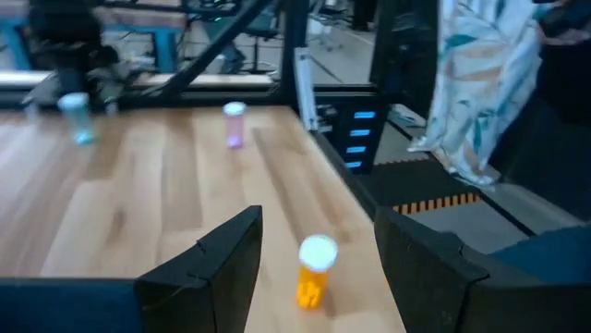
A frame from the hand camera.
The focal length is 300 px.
How far must the end effector move forward until its tips are level with the orange medicine bottle at (319, 249)?
Answer:
90 mm
The pink bottle at (235, 109) - right of the hand or not?
Answer:
no
Along the direction of approach, how far does the pink bottle at (235, 109) lie ahead of the tips?
Answer:
319 mm
Q: Based on the wrist camera image, which vertical direction must the end effector shift to point directly at the orange medicine bottle at (319, 249)?
Answer:
down
